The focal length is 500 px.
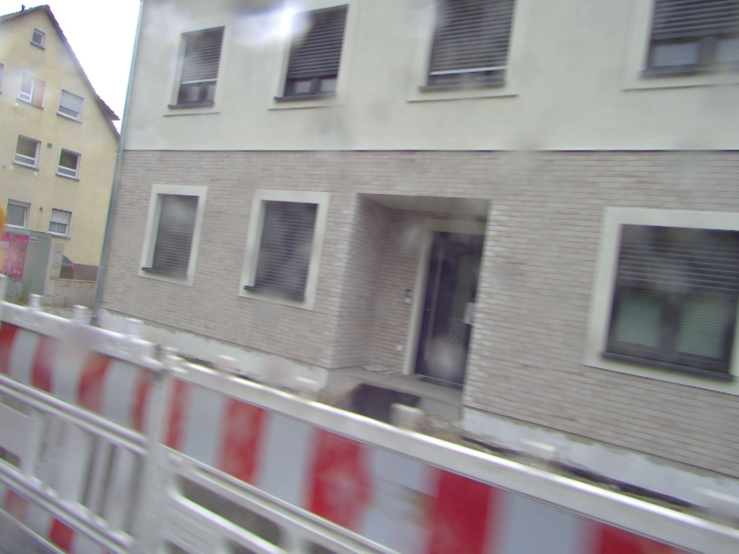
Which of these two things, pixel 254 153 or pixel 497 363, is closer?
pixel 497 363

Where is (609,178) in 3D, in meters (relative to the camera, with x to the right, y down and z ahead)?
(2.56, -1.01, 5.40)

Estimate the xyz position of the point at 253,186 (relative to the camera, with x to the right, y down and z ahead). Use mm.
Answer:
(-1835, -1367, 7850)

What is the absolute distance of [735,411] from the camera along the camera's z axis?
4.71 meters

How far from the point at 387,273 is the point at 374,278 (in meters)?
0.24

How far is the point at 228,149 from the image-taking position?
821cm

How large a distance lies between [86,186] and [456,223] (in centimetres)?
2434

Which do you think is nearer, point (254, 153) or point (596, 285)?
point (596, 285)

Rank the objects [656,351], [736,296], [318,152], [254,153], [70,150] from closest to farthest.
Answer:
[736,296]
[656,351]
[318,152]
[254,153]
[70,150]

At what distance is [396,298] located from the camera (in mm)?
7666

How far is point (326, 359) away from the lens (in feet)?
22.6

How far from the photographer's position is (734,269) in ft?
16.2

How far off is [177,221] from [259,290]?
2.42 meters

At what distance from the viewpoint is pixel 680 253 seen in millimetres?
5178

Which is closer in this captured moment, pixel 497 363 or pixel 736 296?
pixel 736 296

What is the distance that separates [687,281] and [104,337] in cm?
886

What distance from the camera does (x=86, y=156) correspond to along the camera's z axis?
25.2 meters

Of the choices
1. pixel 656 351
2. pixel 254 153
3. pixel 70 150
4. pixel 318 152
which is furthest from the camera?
pixel 70 150

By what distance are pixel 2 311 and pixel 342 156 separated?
515cm

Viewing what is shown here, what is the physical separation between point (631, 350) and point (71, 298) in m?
12.3

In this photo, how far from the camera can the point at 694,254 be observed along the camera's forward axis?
16.8 feet

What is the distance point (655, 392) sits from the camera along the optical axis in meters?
5.02

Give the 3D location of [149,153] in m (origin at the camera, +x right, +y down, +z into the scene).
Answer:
(-4.06, -2.20, 9.15)
